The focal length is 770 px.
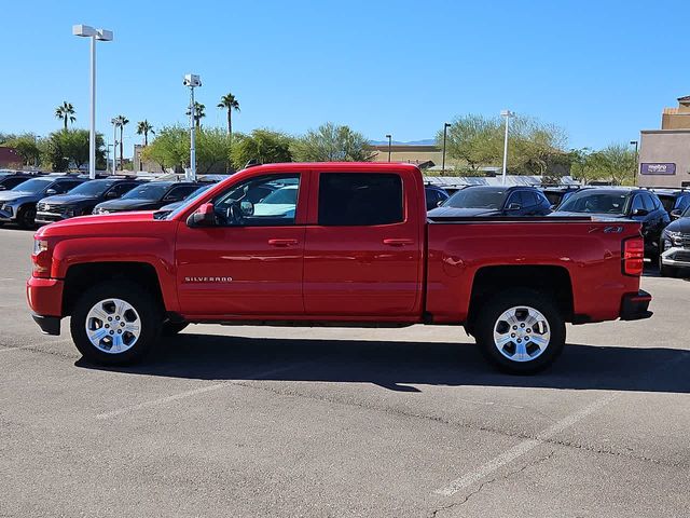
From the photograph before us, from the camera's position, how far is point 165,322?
26.9 feet

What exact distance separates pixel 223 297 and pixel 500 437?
114 inches

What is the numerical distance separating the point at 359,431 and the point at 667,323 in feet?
19.5

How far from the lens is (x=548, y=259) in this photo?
6.88 meters

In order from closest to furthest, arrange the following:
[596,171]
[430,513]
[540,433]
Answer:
[430,513], [540,433], [596,171]

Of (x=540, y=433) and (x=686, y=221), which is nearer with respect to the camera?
(x=540, y=433)

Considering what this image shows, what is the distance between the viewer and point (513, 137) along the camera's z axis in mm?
69688

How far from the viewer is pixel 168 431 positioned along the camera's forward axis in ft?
17.9

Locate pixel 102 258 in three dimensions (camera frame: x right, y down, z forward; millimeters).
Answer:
(-2226, -5, 7062)

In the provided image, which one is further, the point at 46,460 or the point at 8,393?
the point at 8,393

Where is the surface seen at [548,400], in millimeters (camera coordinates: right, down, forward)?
(1669, 1164, 6309)

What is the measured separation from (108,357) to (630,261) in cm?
489

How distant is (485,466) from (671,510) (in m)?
1.10

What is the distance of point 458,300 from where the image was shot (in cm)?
699

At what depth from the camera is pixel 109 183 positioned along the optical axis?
24.8 m

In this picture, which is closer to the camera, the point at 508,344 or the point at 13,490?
the point at 13,490

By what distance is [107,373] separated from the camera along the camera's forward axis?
23.0 feet

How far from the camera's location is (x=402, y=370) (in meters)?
7.28

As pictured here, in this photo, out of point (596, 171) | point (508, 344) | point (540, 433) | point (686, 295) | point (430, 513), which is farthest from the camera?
point (596, 171)

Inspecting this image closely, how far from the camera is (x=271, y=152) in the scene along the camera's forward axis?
7725 centimetres

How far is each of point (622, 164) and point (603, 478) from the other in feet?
260

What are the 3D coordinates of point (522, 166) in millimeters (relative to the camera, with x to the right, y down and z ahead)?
(16005, -8318, 69312)

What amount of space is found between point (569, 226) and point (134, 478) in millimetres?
4344
